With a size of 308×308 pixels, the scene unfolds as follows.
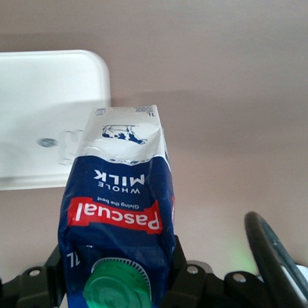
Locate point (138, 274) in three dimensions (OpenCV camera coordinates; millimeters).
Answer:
(-7, 53, 107)

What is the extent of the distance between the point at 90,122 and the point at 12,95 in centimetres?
23.1

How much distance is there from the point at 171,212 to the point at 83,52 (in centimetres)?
29.4

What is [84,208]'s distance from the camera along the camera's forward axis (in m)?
0.12

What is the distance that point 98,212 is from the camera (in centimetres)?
11.6

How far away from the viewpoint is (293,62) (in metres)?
0.39

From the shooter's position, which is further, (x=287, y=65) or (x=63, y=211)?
(x=287, y=65)

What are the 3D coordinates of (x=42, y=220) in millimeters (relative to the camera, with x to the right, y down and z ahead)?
(-218, 130, 470)

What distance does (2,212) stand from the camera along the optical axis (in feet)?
1.47

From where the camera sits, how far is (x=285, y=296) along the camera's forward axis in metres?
0.09

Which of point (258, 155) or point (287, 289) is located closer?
point (287, 289)

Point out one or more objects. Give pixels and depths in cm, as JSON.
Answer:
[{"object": "milk", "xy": [119, 192], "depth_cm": 12.8}]

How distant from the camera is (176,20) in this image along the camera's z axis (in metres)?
0.34

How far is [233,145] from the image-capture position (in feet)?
1.47

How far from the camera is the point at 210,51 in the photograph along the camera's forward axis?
1.206ft

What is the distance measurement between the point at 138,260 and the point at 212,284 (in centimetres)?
3.4

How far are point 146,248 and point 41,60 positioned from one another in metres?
0.32

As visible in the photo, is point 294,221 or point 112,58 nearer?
point 112,58
